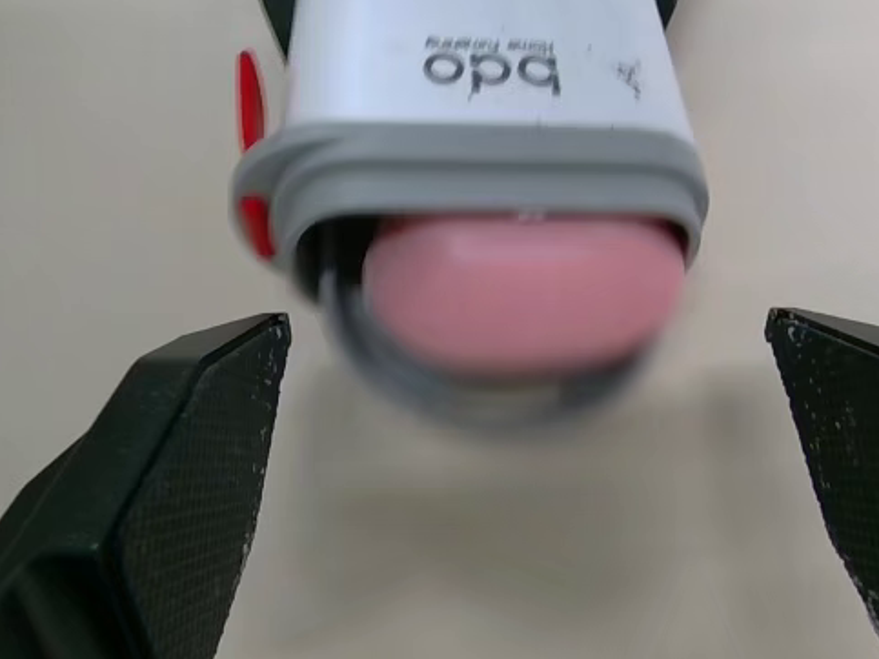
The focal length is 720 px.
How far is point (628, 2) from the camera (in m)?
0.11
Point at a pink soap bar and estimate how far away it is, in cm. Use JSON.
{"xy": [479, 294], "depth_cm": 9.1}
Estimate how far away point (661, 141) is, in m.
0.10
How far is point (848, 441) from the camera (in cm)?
8.4
